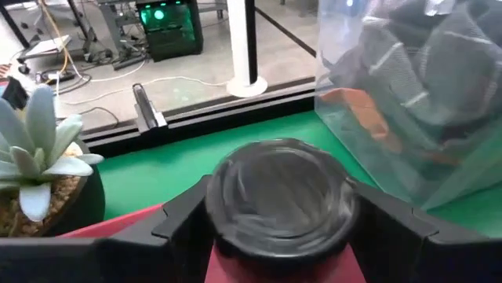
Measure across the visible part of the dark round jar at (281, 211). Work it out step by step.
True size ~ 4.4 cm
Edges: (207, 211), (358, 211)
Size in pixels = 358 - 207 = 151 px
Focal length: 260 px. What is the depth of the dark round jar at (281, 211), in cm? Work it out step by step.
Depth = focal length * true size / size in pixels = 260 * 4.4 / 151 = 7.6 cm
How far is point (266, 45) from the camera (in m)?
2.50
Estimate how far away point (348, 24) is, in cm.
17.2
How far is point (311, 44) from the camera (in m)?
2.48
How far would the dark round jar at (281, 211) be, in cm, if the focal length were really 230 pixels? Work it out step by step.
Depth = focal length * true size / size in pixels = 230 * 4.4 / 151 = 6.7 cm
